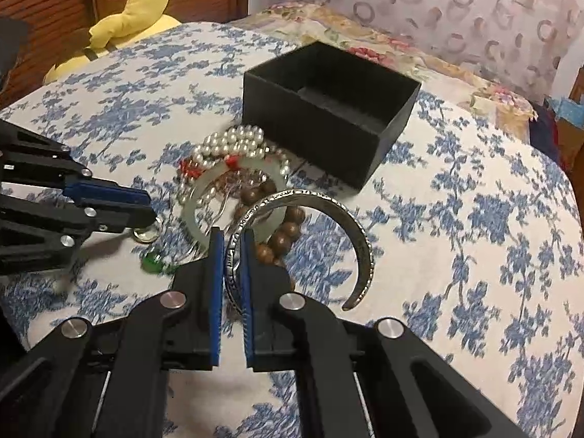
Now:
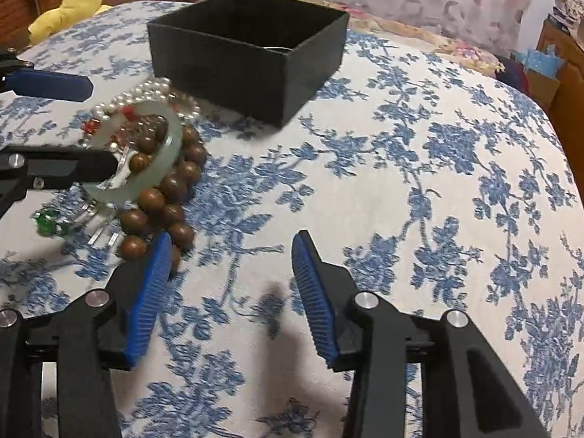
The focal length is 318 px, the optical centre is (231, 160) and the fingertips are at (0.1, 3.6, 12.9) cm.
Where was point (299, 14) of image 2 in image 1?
[381, 82]
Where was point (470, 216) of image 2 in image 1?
[496, 281]
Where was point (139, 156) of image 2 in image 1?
[243, 207]
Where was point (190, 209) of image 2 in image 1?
[287, 261]
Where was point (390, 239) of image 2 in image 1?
[437, 297]
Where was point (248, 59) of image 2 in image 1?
[341, 130]
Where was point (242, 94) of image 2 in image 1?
[330, 156]
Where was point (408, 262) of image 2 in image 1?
[448, 317]
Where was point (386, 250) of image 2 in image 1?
[433, 306]
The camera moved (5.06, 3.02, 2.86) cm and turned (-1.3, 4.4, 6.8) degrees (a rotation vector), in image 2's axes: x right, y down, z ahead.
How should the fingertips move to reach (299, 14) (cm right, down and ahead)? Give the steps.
Same point in image 1: (381, 82)
Lens distortion: too large to triangulate
Depth by eye: about 27.8 cm
Right of the camera: about 6.5 cm
Down from the camera: about -14.2 cm
Offset = (right, down, depth) - fingertips = (6.5, -14.2, 27.8) - (0.1, 3.6, 12.9) = (6.4, -17.8, 14.9) cm
Between the fingers? no
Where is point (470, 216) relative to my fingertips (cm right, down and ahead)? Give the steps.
Same point in image 1: (496, 281)
Lens distortion: too large to triangulate
Depth by eye: about 15.5 cm
Right of the camera: about 14.9 cm
Down from the camera: about 3.5 cm
Offset = (right, down, depth) - fingertips = (14.9, 3.5, 15.5) - (0.1, 3.6, 12.9) = (14.8, -0.1, 2.6) cm
Between the fingers? no
